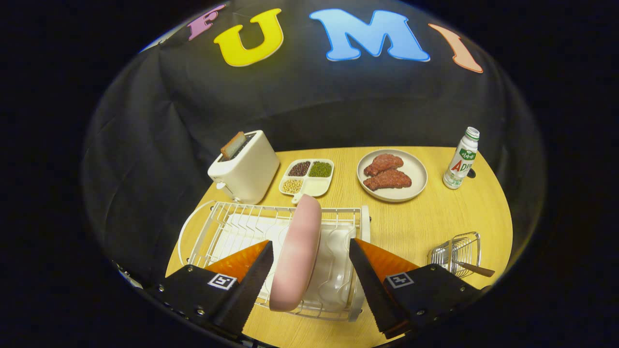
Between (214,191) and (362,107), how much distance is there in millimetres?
687

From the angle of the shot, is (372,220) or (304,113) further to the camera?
(304,113)

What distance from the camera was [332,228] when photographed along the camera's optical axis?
332mm

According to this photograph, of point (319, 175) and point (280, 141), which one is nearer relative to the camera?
point (319, 175)

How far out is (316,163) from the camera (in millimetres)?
517

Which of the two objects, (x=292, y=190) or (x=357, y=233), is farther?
(x=292, y=190)

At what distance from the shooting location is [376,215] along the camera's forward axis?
1.103 feet

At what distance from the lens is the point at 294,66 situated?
0.403 m

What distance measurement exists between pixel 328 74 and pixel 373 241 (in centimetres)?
57.1

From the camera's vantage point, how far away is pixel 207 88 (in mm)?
467

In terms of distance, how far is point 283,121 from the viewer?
582mm

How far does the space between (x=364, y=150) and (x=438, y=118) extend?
1.148ft

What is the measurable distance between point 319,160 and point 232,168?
0.926 feet

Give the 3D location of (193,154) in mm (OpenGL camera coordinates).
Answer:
(-732, 180, -739)

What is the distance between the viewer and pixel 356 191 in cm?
40.4

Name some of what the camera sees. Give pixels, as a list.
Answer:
- basket (457, 251)
- white wire dish rack (217, 226)

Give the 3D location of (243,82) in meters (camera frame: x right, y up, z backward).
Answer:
(-0.274, 0.434, -0.457)

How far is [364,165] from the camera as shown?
0.453 m
